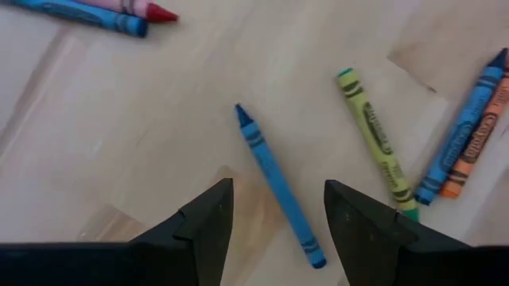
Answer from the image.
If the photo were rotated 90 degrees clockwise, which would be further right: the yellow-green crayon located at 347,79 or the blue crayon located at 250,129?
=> The yellow-green crayon.
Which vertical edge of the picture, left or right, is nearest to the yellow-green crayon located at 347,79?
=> Right.
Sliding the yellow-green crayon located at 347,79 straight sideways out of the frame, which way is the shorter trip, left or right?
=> Right.
